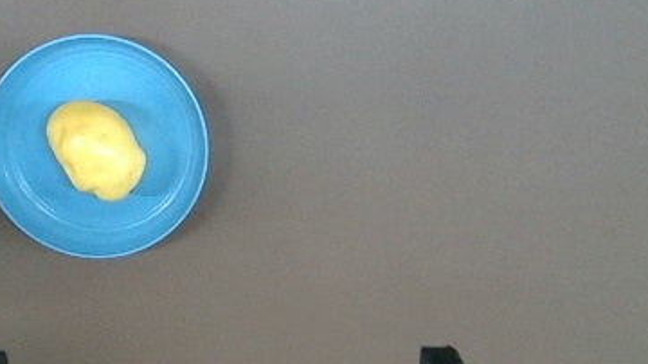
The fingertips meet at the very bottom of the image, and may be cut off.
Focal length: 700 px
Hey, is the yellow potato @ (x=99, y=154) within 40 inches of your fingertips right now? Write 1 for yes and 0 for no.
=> 1
